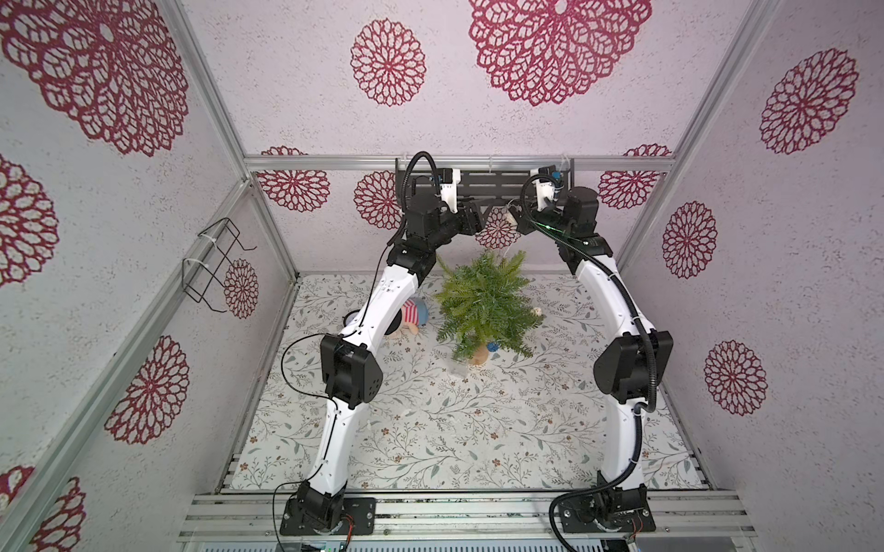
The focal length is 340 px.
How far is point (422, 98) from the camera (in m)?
0.840
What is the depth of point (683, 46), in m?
0.762
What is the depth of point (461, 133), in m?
0.898
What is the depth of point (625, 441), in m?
0.623
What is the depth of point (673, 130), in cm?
90.0
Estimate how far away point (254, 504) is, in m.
0.785
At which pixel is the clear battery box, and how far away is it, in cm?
(453, 367), 96.2 cm
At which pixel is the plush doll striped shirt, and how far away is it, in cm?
(415, 311), 104.7 cm
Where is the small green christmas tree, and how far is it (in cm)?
(484, 303), 76.4 cm
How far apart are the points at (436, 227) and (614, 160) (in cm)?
61.7
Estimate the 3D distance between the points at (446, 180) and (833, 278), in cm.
71.0
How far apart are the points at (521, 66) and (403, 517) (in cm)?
106.1
